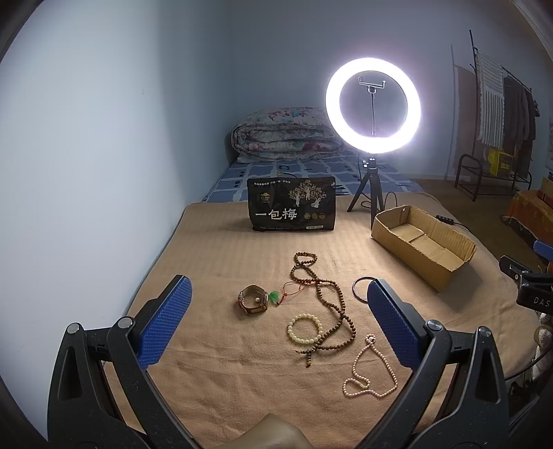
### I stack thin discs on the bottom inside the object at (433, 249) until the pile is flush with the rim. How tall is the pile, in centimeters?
5.8 centimetres.

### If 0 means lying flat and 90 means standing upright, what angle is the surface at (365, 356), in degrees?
0 deg.

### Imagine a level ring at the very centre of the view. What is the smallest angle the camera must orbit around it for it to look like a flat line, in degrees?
31 deg.

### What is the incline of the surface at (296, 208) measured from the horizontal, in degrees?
74 deg.

